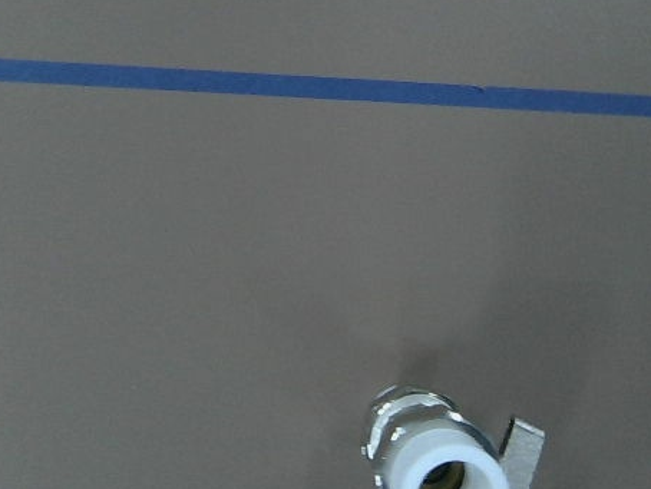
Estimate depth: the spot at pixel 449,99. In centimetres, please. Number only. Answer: 30
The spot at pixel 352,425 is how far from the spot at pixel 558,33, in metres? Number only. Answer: 0.19
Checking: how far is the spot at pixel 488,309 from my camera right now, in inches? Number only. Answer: 12
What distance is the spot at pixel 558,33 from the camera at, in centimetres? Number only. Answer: 30
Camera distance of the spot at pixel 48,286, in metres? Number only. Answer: 0.30
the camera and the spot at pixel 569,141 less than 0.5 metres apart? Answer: yep
